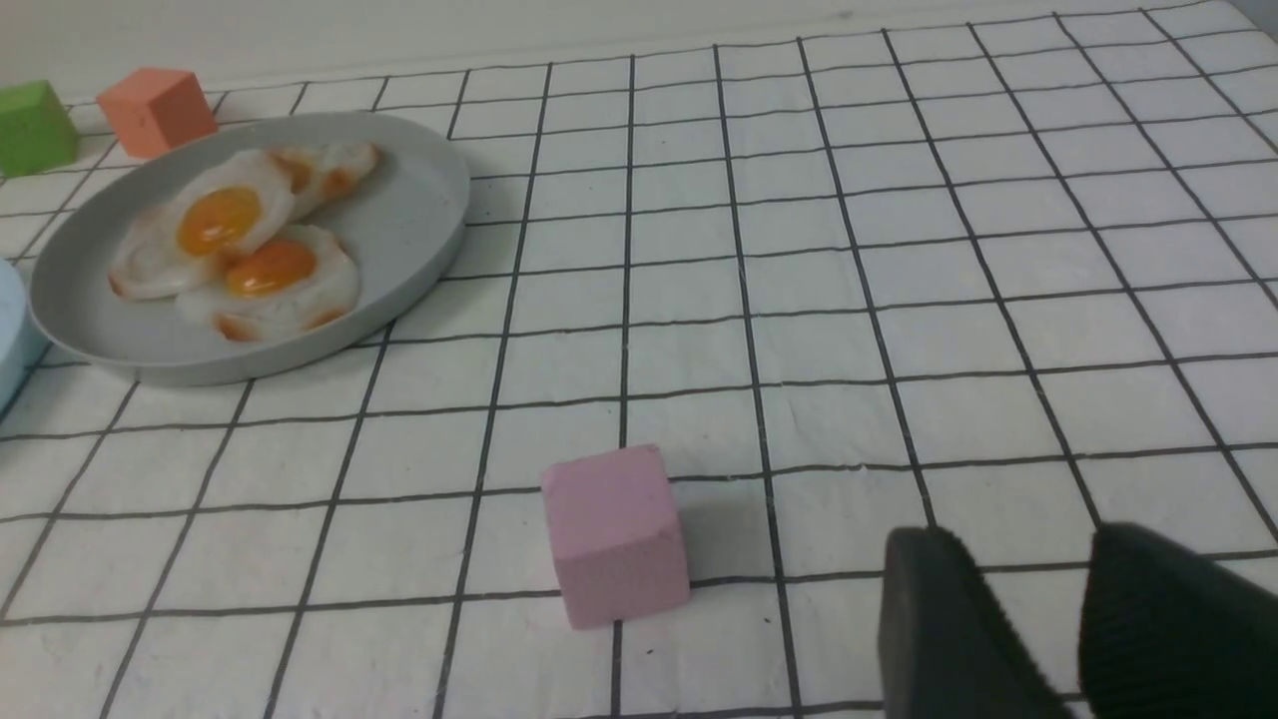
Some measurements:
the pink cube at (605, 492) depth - 24.9cm.
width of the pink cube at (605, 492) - 3.4cm.
